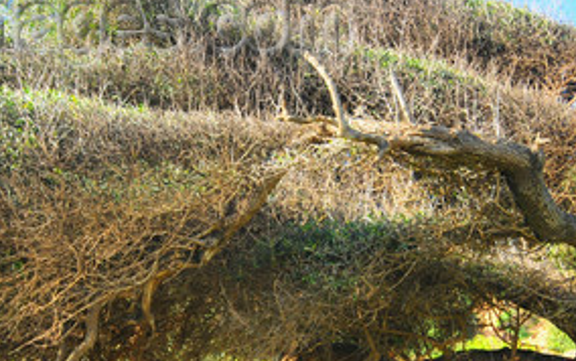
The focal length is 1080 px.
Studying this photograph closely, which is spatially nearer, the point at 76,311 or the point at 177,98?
the point at 76,311

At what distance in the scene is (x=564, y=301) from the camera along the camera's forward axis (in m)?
9.68

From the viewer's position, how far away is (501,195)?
938cm

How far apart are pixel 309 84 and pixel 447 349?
4325 millimetres

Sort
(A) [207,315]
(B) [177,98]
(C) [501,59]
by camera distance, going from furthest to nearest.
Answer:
(C) [501,59], (B) [177,98], (A) [207,315]

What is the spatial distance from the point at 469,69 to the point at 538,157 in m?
5.52

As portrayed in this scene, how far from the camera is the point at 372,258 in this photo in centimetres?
925

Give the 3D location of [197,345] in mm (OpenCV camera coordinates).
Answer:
(-877, 1605, 10430)

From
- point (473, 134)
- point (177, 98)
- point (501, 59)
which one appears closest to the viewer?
point (473, 134)

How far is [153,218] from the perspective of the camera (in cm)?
881

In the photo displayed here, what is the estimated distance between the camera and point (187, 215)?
29.1ft

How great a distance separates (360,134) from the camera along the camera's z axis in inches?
322

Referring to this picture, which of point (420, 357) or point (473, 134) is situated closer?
point (473, 134)

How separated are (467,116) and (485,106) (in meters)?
0.56

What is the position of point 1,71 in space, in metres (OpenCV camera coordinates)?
(-3.18, -1.20, 12.12)

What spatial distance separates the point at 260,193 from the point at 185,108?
4.09 meters

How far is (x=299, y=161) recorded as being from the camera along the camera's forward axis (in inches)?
342

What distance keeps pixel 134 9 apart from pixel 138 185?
5.02m

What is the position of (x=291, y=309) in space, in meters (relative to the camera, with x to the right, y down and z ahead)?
(0.03, 1.10, 9.23)

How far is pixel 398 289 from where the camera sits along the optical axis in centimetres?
978

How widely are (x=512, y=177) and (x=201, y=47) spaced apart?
5.21 m

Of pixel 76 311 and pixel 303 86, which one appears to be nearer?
pixel 76 311

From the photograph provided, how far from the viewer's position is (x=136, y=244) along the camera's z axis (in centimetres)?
884
